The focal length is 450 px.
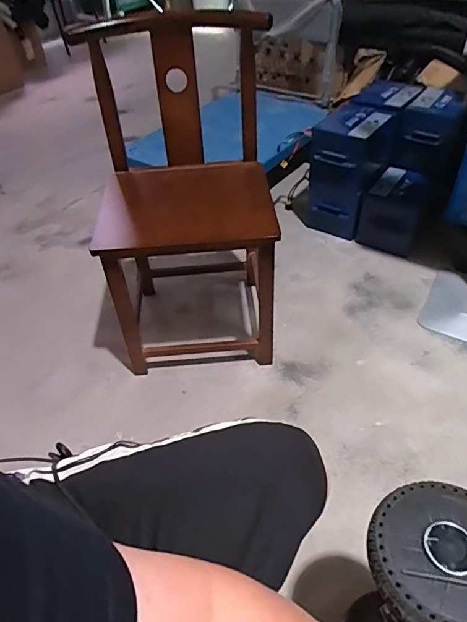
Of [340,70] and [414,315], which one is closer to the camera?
[414,315]

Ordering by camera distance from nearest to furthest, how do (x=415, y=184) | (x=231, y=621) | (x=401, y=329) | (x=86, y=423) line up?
(x=231, y=621)
(x=86, y=423)
(x=401, y=329)
(x=415, y=184)

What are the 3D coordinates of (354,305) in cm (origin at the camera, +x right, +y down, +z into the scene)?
(37.1, -1.6, 136.4)

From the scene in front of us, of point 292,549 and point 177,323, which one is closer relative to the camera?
point 292,549

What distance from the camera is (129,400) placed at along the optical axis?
3.812 ft

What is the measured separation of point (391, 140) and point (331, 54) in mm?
682

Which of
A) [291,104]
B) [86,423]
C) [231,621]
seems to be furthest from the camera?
[291,104]

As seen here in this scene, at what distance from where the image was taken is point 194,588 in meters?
0.253

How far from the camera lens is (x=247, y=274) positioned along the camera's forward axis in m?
1.466

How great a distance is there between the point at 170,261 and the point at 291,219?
0.559m

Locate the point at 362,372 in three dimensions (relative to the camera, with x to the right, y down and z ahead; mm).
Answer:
(342, 164, 1186)

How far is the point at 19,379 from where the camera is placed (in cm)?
120.4

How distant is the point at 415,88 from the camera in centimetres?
167.0

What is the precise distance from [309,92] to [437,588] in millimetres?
2376

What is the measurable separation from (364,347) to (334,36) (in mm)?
1459

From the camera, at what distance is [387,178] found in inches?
62.71

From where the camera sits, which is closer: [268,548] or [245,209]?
[268,548]

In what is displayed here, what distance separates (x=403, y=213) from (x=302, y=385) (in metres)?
0.730

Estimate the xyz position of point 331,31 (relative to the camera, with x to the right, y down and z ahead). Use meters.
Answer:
(0.418, -1.197, 1.908)

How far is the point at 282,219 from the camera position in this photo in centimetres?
171.3

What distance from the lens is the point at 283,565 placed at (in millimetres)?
463

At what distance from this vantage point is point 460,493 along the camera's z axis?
53.4 centimetres

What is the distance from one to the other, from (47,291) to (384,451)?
1193mm
